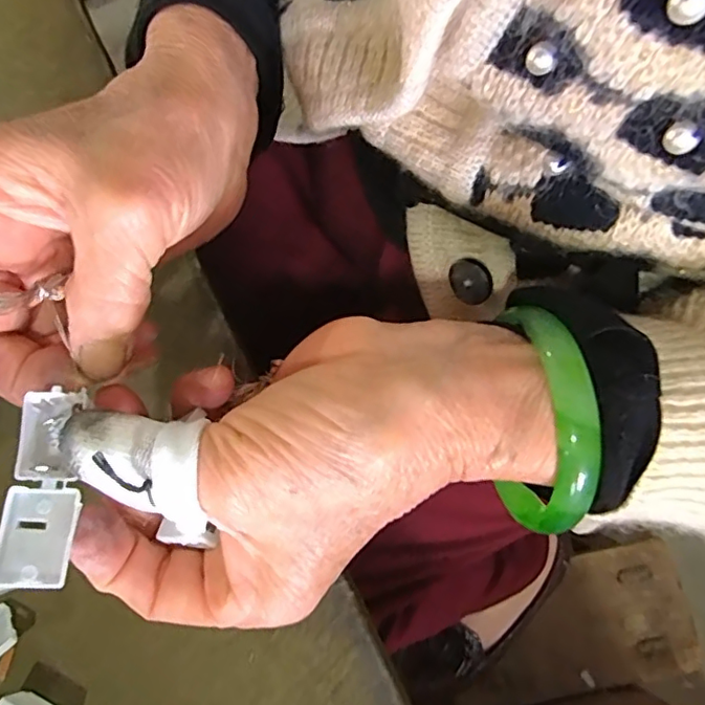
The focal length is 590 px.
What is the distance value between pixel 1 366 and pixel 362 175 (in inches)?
6.81

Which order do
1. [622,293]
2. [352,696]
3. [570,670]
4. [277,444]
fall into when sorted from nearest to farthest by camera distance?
[277,444] < [352,696] < [622,293] < [570,670]

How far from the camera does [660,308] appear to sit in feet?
0.774

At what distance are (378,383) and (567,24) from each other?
99mm

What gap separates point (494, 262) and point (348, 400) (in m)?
0.136

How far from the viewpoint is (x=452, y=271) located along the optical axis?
26.3 centimetres

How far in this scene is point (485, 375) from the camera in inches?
6.73

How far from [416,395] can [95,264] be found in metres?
0.096

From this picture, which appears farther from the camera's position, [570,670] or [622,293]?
[570,670]

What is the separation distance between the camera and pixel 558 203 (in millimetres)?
207

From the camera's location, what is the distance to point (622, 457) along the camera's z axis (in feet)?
0.564

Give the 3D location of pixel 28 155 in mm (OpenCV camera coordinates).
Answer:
(-90, -54, 159)

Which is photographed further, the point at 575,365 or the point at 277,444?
the point at 575,365

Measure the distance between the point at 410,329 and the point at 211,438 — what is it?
6.7cm

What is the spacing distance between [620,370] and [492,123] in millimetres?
96

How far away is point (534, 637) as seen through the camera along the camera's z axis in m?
0.643

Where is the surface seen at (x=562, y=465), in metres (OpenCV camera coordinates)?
(0.061, 0.033, 0.177)

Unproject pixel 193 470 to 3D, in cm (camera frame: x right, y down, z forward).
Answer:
(-4.0, 3.0, 14.8)

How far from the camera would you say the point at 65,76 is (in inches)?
12.14

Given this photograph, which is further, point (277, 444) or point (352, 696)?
point (352, 696)

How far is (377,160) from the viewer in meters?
0.257

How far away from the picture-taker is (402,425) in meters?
0.155

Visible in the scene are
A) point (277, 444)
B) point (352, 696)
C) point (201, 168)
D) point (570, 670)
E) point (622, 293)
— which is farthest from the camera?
point (570, 670)
